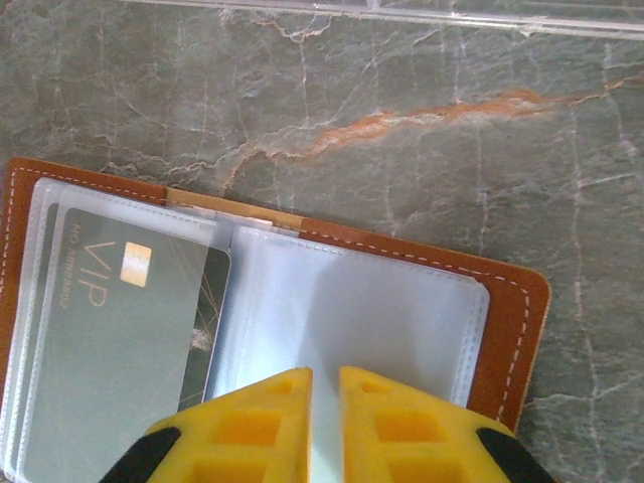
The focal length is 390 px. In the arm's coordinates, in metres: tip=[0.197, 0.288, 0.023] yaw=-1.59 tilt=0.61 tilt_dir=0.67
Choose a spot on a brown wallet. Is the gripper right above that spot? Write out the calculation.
Brown wallet: pixel (519, 292)
Going straight down, the gripper lands at: (332, 382)
Offset right in the image ~ 0.042 m
Offset up in the image ~ 0.024 m
Image right, in the arm's axes = (cos(yaw), sin(yaw)) = (cos(-1.59), sin(-1.59)) = (-0.019, -1.000)
Image up, in the arm's axes = (-sin(yaw), cos(yaw)) = (1.000, -0.019)
Move = offset right * image right + offset up * image up = 0.042 * (-0.019, -1.000) + 0.024 * (1.000, -0.019) = (0.023, -0.042) m
Goal = tip + move = (0.197, 0.288) + (0.023, -0.042) = (0.220, 0.246) m
Distance to move = sqrt(0.023**2 + (-0.042)**2) = 0.048 m
Lined up (within 0.02 m)? 0.048 >= 0.02, so no
